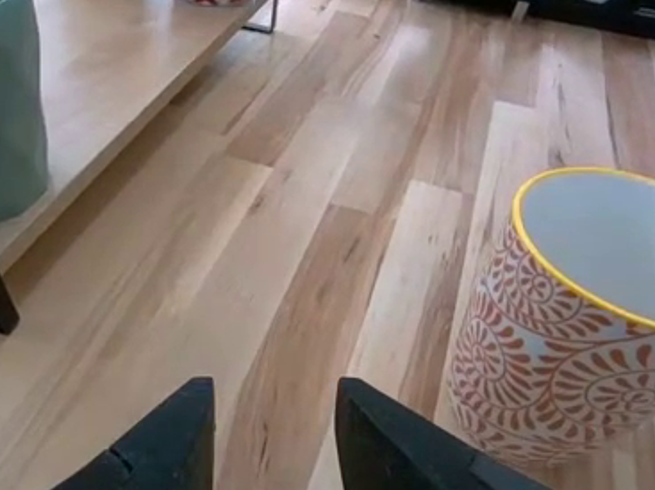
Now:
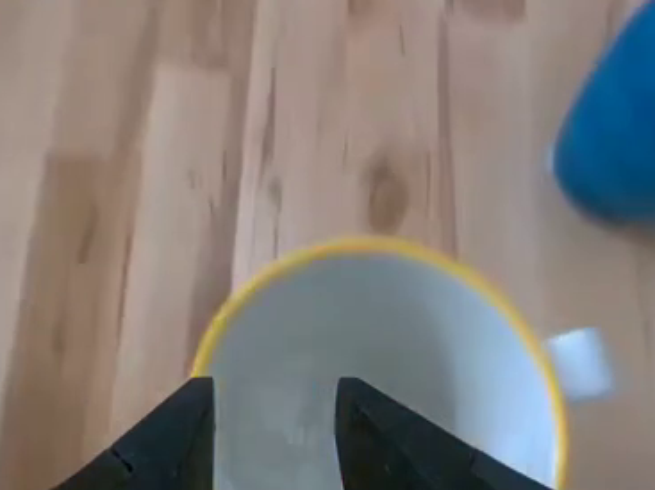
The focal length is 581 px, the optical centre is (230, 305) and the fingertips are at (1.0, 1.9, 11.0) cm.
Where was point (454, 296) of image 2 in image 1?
out of view
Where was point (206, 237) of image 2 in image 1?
[438, 271]
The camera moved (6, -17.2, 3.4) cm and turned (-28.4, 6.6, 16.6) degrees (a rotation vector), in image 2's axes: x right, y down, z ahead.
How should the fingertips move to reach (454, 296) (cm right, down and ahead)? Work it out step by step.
Match in image 1: out of view, so can't triangulate
Depth by eye ≈ 13.8 cm
Right of the camera = (x - centre x) · depth / focal length = (454 - 230) · 13.8 / 581 = 5.3 cm
Down from the camera = (y - centre y) · depth / focal length = (296 - 305) · 13.8 / 581 = -0.2 cm
From the fingertips = (right, down, depth) - fingertips = (5.3, -0.2, 13.8) - (1.0, 1.9, 11.0) = (4.3, -2.1, 2.8) cm
Between the fingers? no
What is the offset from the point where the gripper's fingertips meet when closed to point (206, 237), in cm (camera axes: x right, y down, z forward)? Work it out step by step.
Match in image 1: (438, 271)
Lens distortion: small
With the camera's turn undone = (438, 271) rotated by (28.4, -6.6, -16.6) degrees = (330, -106)
Disparity in y = -106 - 237 = -343 px
Pixels from centre = -106 - 305 = -411 px
Depth = (focal length · move down - pixels from centre · move ahead) / disparity = (581 · (-17.2) - (-411) · 3.4) / (-343) = (-9993.2 - (-1397.4)) / (-343) = -8595.8 / (-343) = 25.1 cm
Right of the camera = (x - centre x) · depth / focal length = (206 - 230) · 25.1 / 581 = -1.0 cm
Down from the camera = (y - centre y) · depth / focal length = (237 - 305) · 25.1 / 581 = -2.9 cm
From the fingertips = (right, down, depth) - fingertips = (-1.0, -2.9, 25.1) - (1.0, 1.9, 11.0) = (-2.0, -4.8, 14.1) cm
Between the fingers? no
